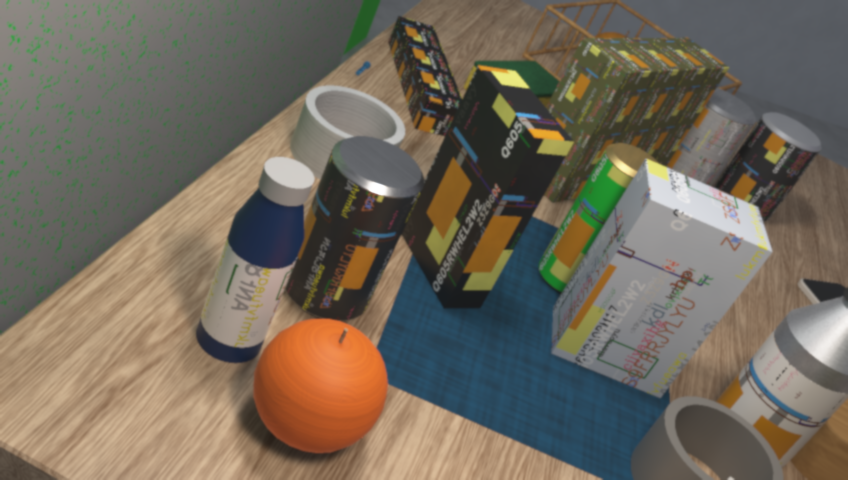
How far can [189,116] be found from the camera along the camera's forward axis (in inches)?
40.08

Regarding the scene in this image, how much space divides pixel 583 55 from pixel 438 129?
6.48 inches

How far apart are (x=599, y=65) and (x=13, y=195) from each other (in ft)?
1.719

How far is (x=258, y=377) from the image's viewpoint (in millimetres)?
537

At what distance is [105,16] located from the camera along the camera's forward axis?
73.8 cm

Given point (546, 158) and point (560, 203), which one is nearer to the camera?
point (546, 158)

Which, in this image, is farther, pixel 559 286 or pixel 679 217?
pixel 559 286

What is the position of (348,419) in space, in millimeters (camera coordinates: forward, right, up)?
(525, -43, -102)

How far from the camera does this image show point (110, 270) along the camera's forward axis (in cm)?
61.8

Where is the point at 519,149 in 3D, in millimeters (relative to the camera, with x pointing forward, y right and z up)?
(647, 67, 63)

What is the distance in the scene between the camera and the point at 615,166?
0.734 meters

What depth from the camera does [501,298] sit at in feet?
2.507

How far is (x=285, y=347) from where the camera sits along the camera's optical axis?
53.2 cm

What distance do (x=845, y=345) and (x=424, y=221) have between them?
324 mm

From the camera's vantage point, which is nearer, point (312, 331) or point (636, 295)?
point (312, 331)

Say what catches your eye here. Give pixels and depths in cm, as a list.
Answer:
- box [658,279]: 67.9 cm

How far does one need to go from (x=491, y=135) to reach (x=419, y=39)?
38.7 cm

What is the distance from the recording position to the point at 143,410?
54.0 centimetres
